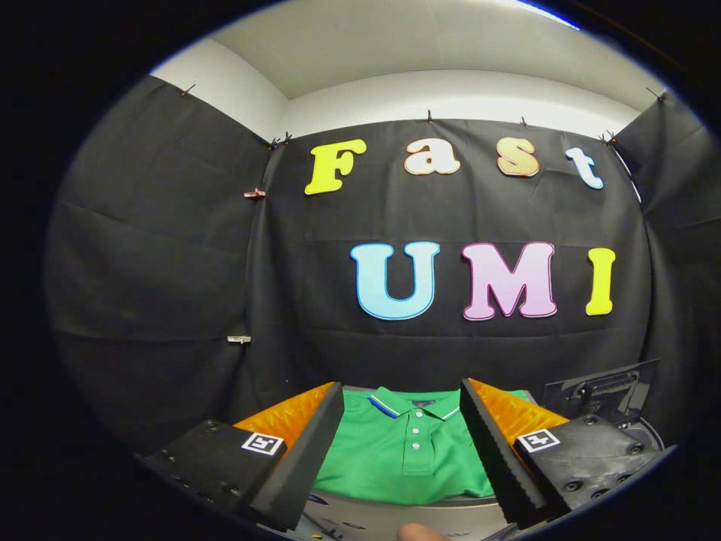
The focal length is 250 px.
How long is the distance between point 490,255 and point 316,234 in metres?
0.712

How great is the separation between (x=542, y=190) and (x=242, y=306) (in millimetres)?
1426

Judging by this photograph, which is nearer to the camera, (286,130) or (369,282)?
(369,282)

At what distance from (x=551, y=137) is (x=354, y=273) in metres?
1.246

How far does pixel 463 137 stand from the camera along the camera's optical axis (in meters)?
0.915

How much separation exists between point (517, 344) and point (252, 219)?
128.4cm

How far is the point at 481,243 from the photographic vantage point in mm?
835

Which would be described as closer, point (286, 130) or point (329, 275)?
point (329, 275)

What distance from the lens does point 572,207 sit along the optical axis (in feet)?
2.352

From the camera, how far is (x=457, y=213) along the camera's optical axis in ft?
2.886

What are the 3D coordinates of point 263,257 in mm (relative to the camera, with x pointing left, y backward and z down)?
(445, -1060, -71)

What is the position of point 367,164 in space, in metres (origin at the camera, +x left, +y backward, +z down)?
(-0.014, -1.019, -0.545)

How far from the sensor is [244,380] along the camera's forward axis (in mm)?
946

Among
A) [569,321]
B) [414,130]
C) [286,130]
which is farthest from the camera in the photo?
[286,130]

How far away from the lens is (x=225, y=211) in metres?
0.925

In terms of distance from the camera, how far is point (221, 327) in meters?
0.898

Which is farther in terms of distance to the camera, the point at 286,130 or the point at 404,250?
the point at 286,130

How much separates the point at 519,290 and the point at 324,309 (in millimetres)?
763

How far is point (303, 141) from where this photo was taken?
1147mm

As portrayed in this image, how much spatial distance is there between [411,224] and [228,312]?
872 millimetres

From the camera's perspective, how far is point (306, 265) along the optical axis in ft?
3.393

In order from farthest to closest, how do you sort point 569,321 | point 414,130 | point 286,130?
point 286,130, point 414,130, point 569,321

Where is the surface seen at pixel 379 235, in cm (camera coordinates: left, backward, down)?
(-7.2, -95.6, -15.7)
